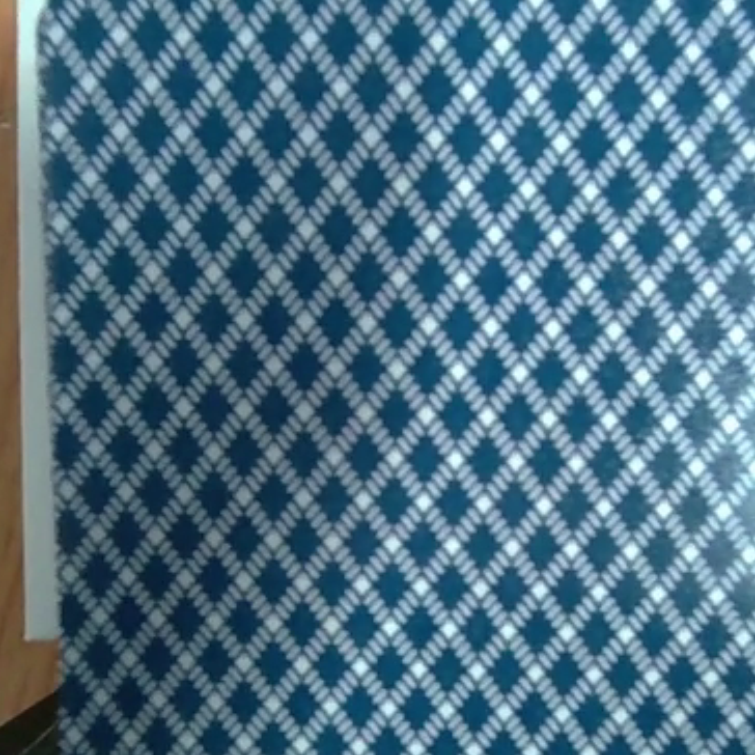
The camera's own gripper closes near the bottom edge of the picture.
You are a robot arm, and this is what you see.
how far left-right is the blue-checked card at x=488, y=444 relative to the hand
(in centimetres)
0.4 centimeters right
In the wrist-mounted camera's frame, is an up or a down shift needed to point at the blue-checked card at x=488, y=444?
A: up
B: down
A
